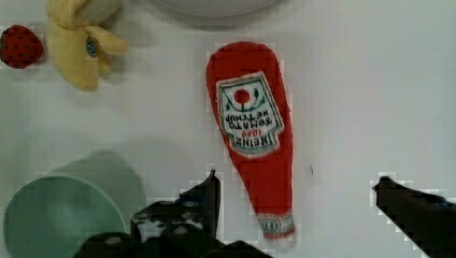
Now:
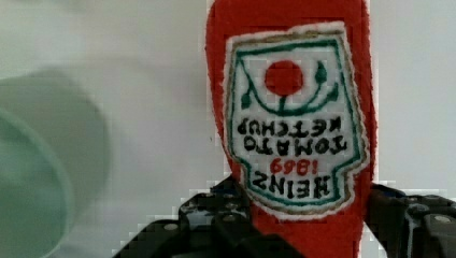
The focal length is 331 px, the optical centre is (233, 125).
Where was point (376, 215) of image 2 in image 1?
on the gripper
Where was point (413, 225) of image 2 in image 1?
on the gripper
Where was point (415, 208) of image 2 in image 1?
on the gripper
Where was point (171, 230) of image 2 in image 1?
on the gripper
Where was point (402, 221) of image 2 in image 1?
on the gripper
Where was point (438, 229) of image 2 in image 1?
on the gripper
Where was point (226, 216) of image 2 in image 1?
on the gripper
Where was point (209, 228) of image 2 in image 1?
on the gripper
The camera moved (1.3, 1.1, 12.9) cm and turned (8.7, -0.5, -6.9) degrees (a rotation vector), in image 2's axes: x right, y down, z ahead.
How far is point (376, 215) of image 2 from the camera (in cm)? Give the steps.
Match in image 1: it moves with the camera, so can't triangulate
Depth by eye ≈ 14.0 cm
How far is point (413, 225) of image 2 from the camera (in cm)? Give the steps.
Match in image 1: it moves with the camera, so can't triangulate
Depth by eye ≈ 11.5 cm
